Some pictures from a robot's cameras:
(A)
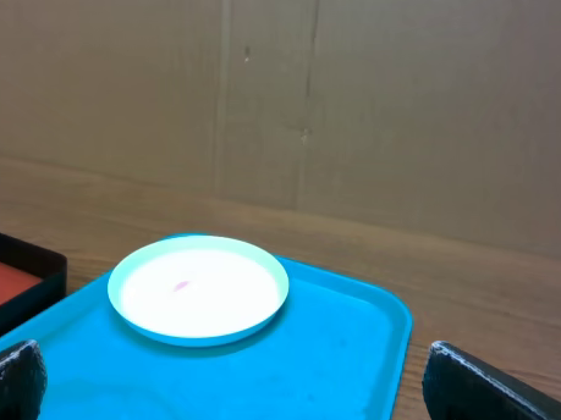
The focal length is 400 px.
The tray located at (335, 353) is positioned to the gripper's right.
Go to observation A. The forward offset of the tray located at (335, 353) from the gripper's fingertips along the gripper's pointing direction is 0.197 meters.
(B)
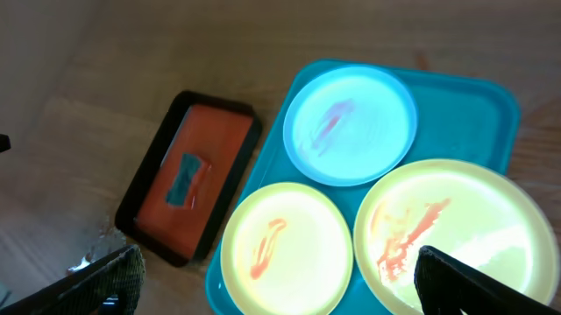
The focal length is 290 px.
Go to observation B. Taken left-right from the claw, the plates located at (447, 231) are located 0.192 meters right.
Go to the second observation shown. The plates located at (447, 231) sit 0.321 meters from the camera.
